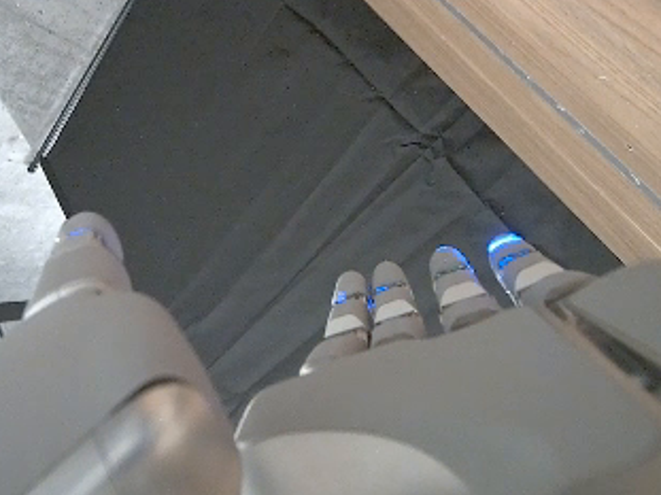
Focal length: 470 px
Prompt: Depth estimate for the point at (381, 236), please. A rough figure will do. Don't use digits.
Response: Eighty-three centimetres

Prompt: Depth comparison between the point at (304, 5) and the point at (528, 151): which is farther?
Response: The point at (304, 5)

Prompt: Which has more distance from the camera: the point at (328, 83) or the point at (71, 205)?
Response: The point at (71, 205)

Prompt: Along the viewing direction, how far away is the point at (330, 211)? A rough figure will do. Don't use digits.
Response: Eighty-six centimetres

Prompt: Please determine how far apart the point at (304, 5) and the point at (71, 205) are. A rough figure will do. Don't use digits.
Response: Seventy-six centimetres

Prompt: How far from the camera would you say the point at (18, 20) is? A rough figure will do. Don't use digits.
Response: Ninety-two centimetres

Prompt: What's the length of the vector from the point at (381, 236) to the point at (330, 211)? A rough figure will do. Don't use digits.
Response: Ten centimetres

Prompt: I want to know how far the point at (18, 20) is from the point at (328, 83). A rough figure will do. Don't use digits.
Response: Seventy centimetres

